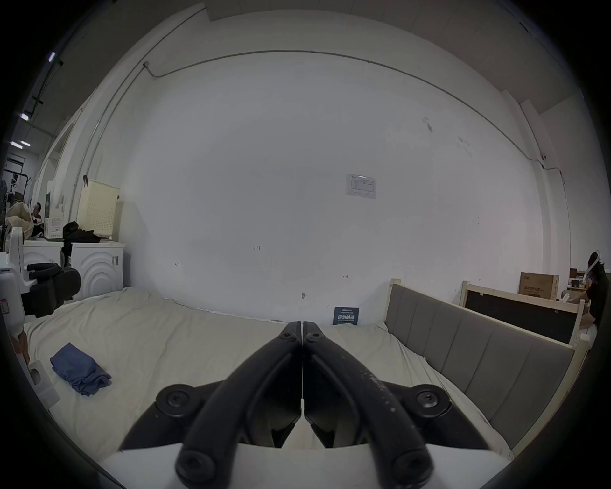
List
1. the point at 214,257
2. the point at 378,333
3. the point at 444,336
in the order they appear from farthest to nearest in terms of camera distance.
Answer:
the point at 214,257
the point at 378,333
the point at 444,336

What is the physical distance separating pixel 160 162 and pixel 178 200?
1.607ft

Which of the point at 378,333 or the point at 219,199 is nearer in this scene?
the point at 378,333

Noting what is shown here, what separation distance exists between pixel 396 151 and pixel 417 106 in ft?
2.467

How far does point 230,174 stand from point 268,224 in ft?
1.602

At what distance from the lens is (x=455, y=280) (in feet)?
3.982

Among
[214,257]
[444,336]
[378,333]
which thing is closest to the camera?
[444,336]

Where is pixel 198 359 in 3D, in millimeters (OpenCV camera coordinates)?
(-418, 446, 532)

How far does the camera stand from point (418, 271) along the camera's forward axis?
1208mm

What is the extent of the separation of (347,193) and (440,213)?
33.05 inches

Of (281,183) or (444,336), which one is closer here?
(444,336)

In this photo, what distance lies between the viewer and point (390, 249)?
1.206 meters

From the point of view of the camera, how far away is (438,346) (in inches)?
20.77

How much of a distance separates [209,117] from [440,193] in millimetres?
2117

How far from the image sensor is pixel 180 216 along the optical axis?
46.12 inches

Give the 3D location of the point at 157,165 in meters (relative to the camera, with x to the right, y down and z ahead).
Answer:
(-1.359, -0.730, 1.172)

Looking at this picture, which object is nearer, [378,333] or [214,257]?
[378,333]

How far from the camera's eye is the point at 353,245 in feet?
3.942

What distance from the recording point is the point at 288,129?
3.960 ft

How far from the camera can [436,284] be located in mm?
1209

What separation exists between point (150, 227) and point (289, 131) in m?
1.395

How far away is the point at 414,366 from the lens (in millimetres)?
551

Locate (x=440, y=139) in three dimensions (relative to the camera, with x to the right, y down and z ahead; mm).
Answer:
(1318, -1027, 1241)
